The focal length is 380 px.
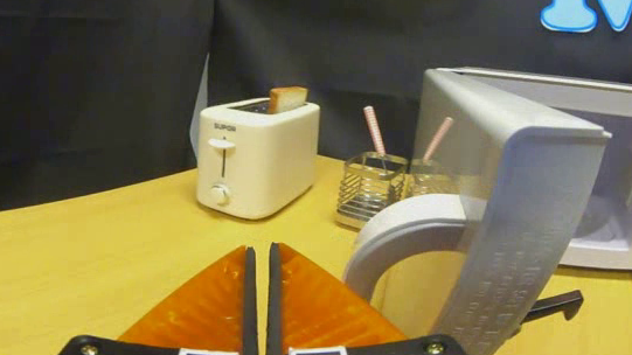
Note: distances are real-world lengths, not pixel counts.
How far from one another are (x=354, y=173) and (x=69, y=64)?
64.3cm

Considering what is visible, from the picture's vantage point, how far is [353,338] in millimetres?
95

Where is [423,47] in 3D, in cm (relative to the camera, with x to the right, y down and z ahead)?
(22.4, -28.8, 71.0)

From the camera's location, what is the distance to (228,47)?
93.9 cm

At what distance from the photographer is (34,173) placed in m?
0.676

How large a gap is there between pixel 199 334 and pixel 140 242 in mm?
403

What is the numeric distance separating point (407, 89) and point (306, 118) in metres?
0.296

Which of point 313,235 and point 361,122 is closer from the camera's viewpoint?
point 313,235

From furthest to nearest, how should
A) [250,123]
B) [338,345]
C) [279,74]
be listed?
[279,74] > [250,123] > [338,345]

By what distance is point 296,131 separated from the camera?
1.805 ft

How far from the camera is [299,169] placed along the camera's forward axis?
0.595 metres

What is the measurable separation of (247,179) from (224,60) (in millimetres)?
600

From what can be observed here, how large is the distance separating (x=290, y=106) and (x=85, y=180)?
1.865 ft

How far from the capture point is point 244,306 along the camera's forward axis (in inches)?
4.24

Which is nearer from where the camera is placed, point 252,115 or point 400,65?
point 252,115

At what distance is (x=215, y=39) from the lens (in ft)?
3.118

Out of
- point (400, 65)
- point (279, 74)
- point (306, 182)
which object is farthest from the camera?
point (279, 74)

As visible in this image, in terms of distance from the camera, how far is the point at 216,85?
39.35 inches

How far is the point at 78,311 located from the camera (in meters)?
0.296

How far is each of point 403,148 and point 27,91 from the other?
808 mm

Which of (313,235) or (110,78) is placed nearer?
(313,235)

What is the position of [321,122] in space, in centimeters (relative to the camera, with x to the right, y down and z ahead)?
(1.4, -14.7, 88.4)

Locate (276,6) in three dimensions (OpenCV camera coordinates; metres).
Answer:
(-0.090, -0.476, 0.843)
